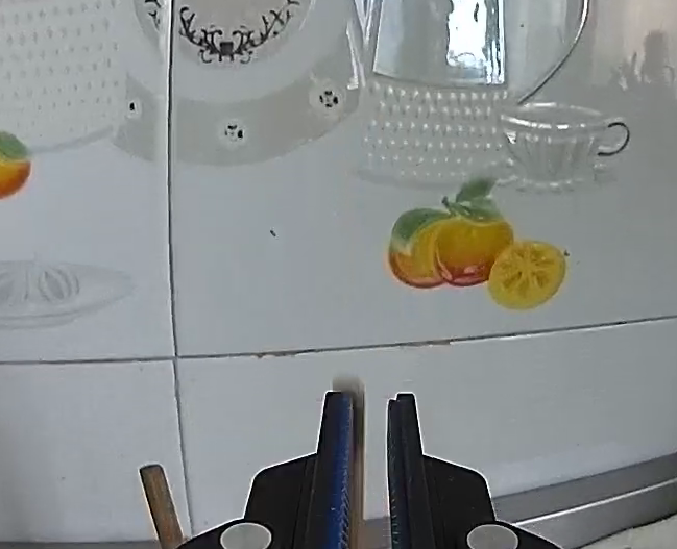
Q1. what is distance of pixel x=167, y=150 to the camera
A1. 260 millimeters.

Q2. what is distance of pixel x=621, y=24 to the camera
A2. 292 millimeters.

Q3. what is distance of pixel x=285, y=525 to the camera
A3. 89 millimeters.

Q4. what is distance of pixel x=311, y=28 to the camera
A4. 259 millimeters.

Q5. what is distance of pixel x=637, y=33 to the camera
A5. 296 millimeters.

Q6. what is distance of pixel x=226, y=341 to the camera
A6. 294 millimeters.

